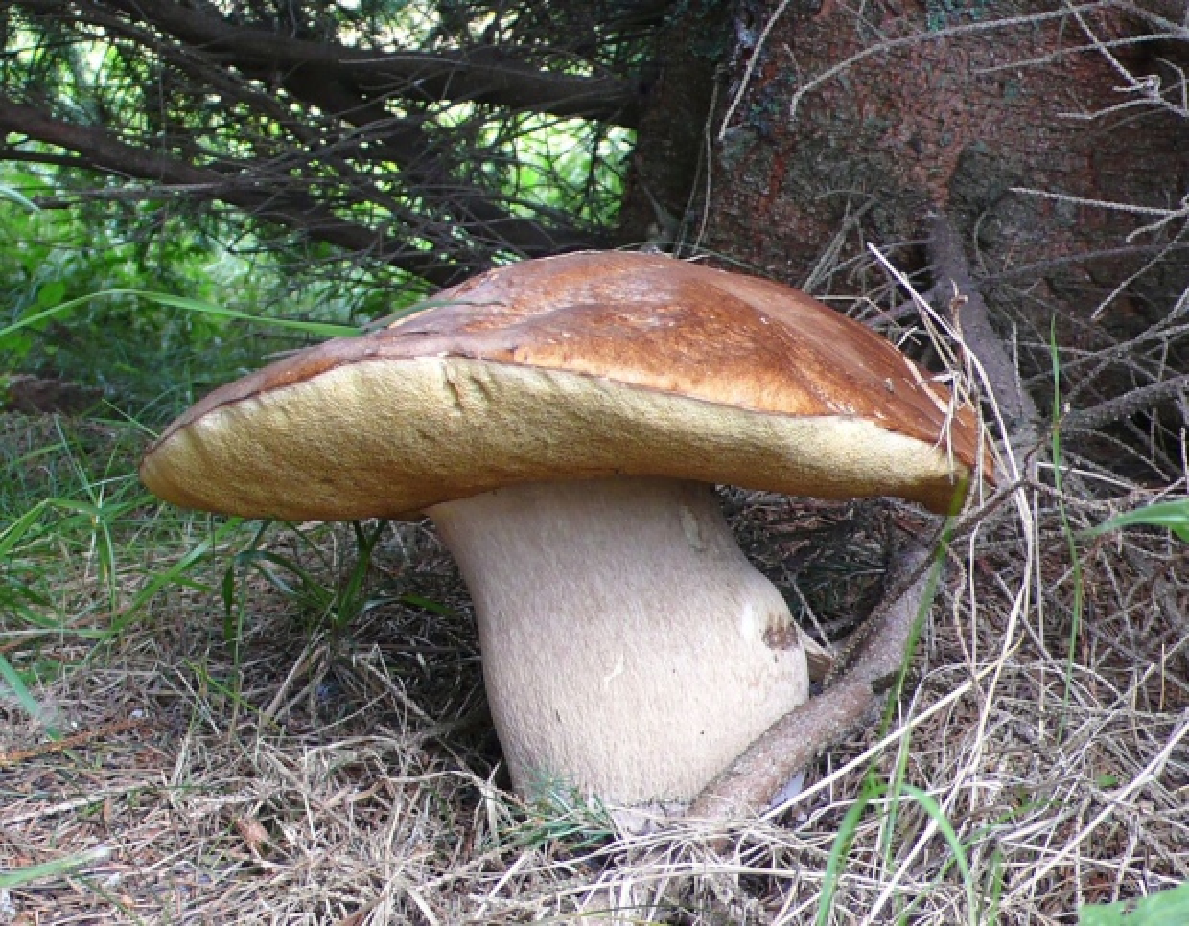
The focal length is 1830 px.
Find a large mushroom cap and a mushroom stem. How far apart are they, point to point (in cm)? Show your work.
Large mushroom cap: pixel (572, 397), depth ~ 46.5 cm
Mushroom stem: pixel (620, 635), depth ~ 54.5 cm
Offset in the image plane ~ 6.9 cm
Depth offset = 54.5 - 46.5 = 8.0 cm
Total distance = sqrt(offset in the image plane**2 + depth offset**2) = sqrt(6.9**2 + 8.0**2) = 10.6 cm
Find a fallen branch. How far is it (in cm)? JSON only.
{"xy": [829, 704], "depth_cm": 54.5}
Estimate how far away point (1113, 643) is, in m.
0.582
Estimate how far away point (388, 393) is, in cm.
47.0
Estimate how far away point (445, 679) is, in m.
0.637
